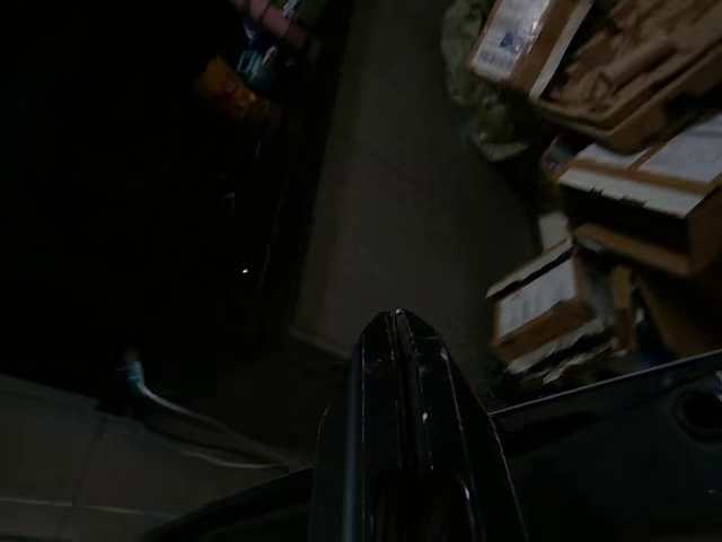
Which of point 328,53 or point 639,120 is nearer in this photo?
point 639,120

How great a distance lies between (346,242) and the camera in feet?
2.36

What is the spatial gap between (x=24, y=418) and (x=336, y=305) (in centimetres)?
62.7

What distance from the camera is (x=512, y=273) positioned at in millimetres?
857

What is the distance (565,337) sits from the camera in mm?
722

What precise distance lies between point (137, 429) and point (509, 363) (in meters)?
0.72

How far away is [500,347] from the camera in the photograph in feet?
2.60

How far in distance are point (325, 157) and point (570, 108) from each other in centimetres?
41.5

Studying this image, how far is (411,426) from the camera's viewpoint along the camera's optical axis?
0.224 ft

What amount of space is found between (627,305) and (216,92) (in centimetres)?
106.8

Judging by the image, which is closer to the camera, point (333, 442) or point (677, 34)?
point (333, 442)

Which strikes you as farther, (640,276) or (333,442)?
(640,276)

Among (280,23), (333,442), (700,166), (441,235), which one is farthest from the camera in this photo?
(280,23)

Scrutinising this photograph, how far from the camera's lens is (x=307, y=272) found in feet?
2.09

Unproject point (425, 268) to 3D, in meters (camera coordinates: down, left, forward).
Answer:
(-0.005, -0.113, 0.820)

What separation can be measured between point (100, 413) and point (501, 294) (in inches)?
31.89

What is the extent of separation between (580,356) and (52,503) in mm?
928

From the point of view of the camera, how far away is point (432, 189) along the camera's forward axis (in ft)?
3.08

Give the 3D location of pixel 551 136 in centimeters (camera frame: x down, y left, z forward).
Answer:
(-30.6, -42.5, 102.0)

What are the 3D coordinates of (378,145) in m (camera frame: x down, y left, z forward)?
(-0.245, -0.030, 0.881)

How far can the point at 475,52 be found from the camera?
907 mm

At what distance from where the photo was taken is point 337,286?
0.66 m

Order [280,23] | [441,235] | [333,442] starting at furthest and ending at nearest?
1. [280,23]
2. [441,235]
3. [333,442]
